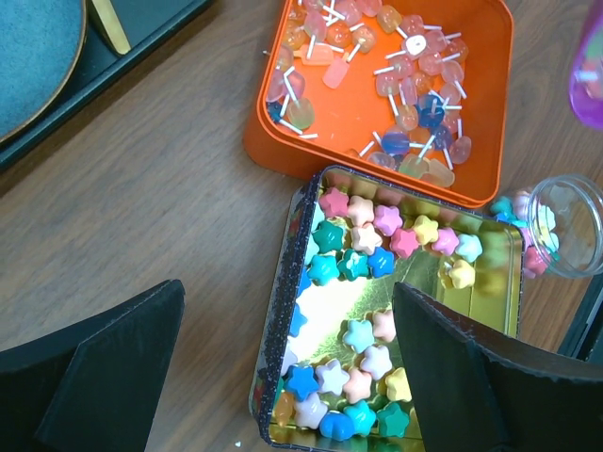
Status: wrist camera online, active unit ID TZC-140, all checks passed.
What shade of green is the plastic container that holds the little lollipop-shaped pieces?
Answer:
It's orange, not green
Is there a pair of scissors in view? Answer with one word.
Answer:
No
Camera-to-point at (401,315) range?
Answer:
5.3 inches
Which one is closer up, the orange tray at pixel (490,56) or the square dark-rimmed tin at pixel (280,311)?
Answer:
the square dark-rimmed tin
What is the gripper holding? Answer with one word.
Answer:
Nothing
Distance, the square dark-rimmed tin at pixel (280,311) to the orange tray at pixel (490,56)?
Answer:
11.1 inches
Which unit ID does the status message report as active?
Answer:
TZC-140
